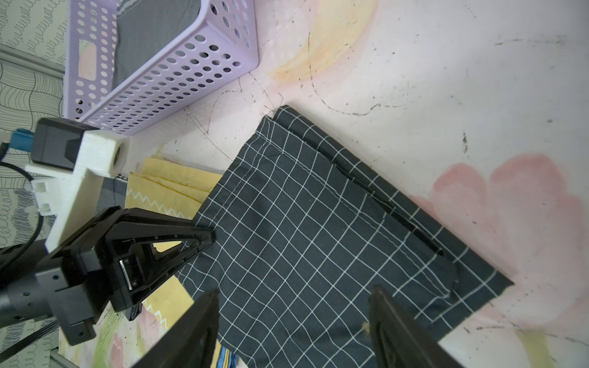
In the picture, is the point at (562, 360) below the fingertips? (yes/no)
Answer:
Yes
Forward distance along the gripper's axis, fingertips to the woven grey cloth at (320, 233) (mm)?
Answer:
83 mm
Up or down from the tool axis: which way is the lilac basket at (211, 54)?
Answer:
Up
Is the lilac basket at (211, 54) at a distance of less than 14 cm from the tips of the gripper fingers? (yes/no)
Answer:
No
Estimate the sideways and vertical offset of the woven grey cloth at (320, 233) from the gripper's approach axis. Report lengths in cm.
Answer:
Right: 2.4 cm; down: 3.4 cm
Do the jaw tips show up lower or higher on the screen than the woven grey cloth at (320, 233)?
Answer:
Lower
